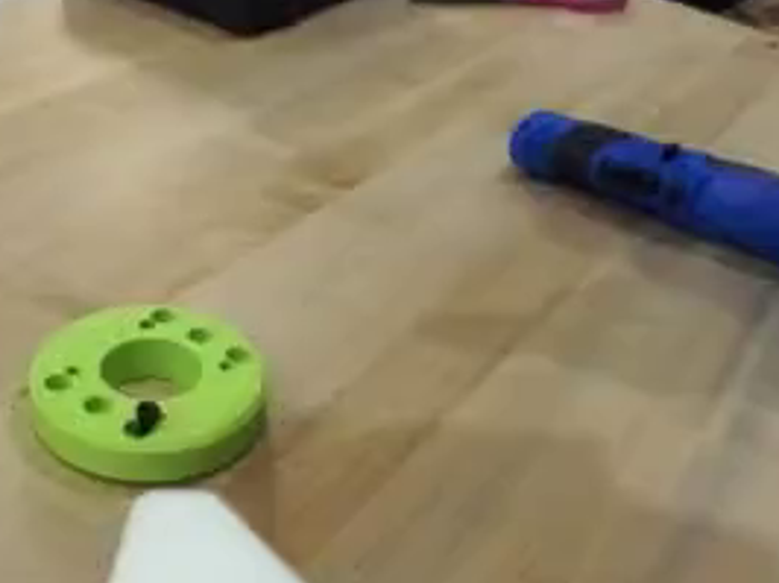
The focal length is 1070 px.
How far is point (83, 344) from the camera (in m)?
0.41
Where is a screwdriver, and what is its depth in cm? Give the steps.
Position in the image: (748, 206)
Opposite edges: (696, 237), (722, 159)
Span in pixels = sqrt((722 - 696)^2 + (237 - 159)^2) = 82 px
True span: about 4.4 cm
Depth = focal length * true span / span in pixels = 1070 * 4.4 / 82 = 57.4 cm
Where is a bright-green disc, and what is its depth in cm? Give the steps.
Position in the image: (168, 355)
Opposite edges: (30, 394), (265, 394)
Span in pixels = 265 - 30 = 235 px
True span: about 8.4 cm
Depth = focal length * true span / span in pixels = 1070 * 8.4 / 235 = 38.2 cm
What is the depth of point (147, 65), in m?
0.67
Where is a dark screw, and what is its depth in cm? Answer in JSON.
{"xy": [147, 411], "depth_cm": 37.9}
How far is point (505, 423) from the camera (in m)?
0.45
